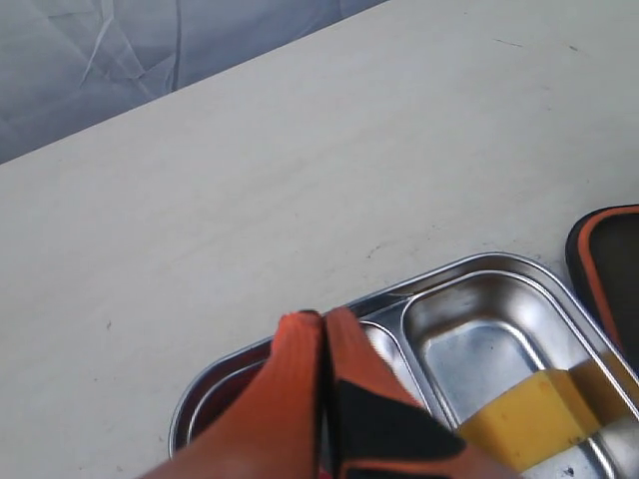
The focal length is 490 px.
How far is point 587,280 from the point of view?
1.033ft

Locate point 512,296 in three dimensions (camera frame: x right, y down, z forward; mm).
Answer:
(116, 47, 293)

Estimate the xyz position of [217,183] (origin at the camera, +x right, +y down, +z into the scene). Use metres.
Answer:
(-0.088, -0.030, 0.430)

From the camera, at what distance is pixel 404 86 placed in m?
0.461

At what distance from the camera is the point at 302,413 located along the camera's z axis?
7.4 cm

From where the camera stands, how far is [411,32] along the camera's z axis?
0.508m

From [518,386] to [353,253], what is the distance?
0.147m

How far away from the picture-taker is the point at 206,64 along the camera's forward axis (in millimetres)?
556

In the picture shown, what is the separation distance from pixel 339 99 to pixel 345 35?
0.101m

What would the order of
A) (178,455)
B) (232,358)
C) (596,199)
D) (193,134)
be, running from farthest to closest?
(193,134) > (596,199) > (232,358) > (178,455)

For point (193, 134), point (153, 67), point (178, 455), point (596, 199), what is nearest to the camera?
point (178, 455)

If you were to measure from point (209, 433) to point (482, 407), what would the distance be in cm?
23.1

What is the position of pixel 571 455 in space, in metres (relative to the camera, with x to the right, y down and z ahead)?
(0.135, 0.127, 0.264)

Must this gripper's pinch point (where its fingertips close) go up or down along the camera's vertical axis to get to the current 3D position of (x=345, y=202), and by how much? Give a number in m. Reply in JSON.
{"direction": "up", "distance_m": 0.044}

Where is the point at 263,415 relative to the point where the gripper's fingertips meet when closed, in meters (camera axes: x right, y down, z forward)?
(-0.010, -0.002, -0.046)

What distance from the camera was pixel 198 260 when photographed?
384 millimetres

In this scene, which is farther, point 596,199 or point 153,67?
point 153,67

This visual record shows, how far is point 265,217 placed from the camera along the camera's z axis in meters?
0.398

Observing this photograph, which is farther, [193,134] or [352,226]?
[193,134]

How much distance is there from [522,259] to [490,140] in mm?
159

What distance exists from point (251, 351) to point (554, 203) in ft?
0.789

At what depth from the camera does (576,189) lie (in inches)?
14.20

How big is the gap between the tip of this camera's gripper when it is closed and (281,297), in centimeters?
23.5

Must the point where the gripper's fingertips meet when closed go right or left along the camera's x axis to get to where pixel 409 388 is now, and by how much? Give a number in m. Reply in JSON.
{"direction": "right", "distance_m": 0.047}

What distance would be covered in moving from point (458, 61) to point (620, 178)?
182 millimetres

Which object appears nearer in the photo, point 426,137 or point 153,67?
point 426,137

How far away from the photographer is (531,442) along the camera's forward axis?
9.56 inches
